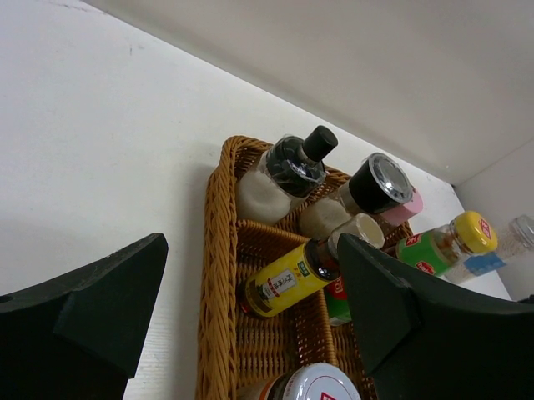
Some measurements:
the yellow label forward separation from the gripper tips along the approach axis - 3.9 centimeters.
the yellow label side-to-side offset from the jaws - Right by 2.7 centimeters.
